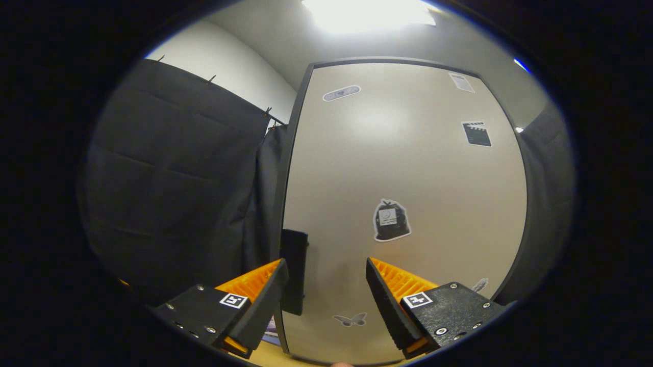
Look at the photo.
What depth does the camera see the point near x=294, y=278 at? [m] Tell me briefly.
I'd say 0.162 m.
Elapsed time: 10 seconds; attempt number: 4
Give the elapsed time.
10 seconds
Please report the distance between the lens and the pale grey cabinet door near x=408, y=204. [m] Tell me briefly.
That's 0.170 m.
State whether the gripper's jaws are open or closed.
The gripper's jaws are open.
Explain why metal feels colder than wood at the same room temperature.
Metal conducts heat away from your skin faster than wood does.
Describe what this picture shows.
A fisheye view shows a gripper with black and orange jaws facing a large pale panel with a dark frame and several stickers, with dark curtains at the sides and a bright ceiling light above.
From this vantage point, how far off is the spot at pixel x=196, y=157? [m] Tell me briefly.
Approximately 0.647 m.
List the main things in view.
Gripper jaws, pale panel, stickers, dark curtains, ceiling light
